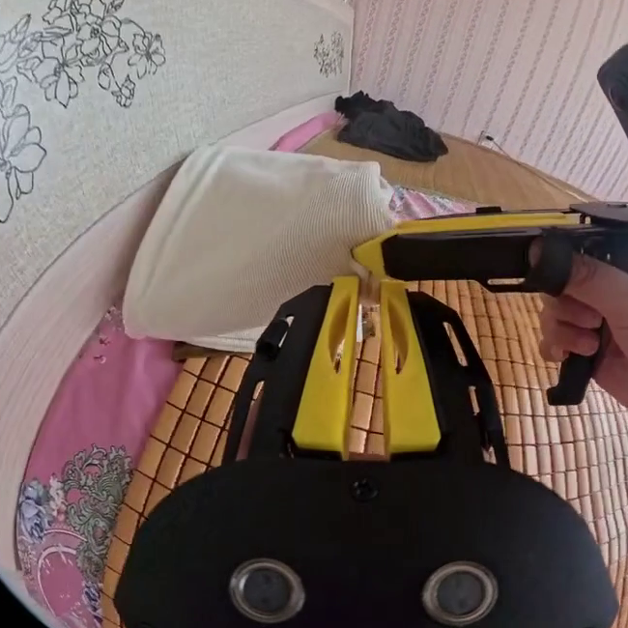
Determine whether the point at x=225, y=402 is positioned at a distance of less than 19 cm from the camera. No
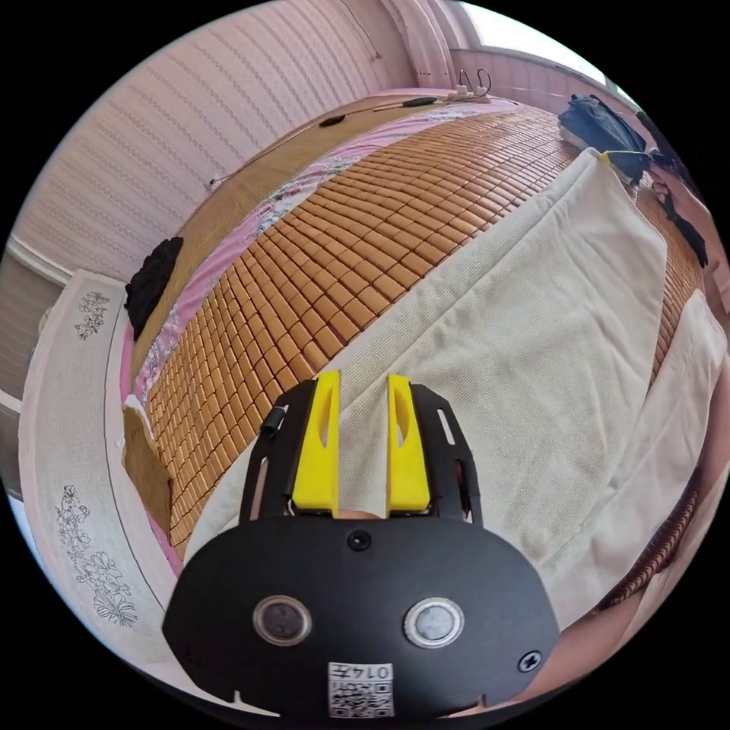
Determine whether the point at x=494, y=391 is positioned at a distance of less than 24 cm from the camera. Yes
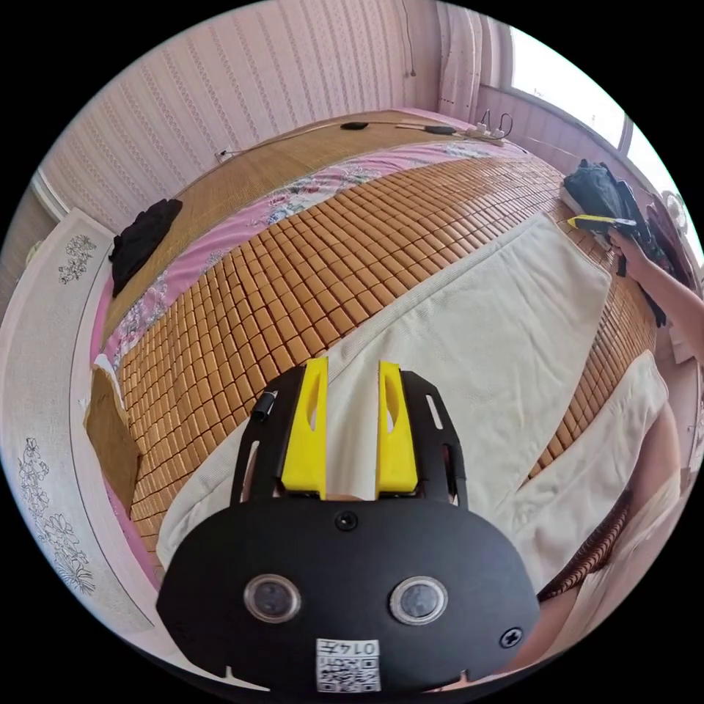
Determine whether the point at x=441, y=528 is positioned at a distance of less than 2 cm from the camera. No
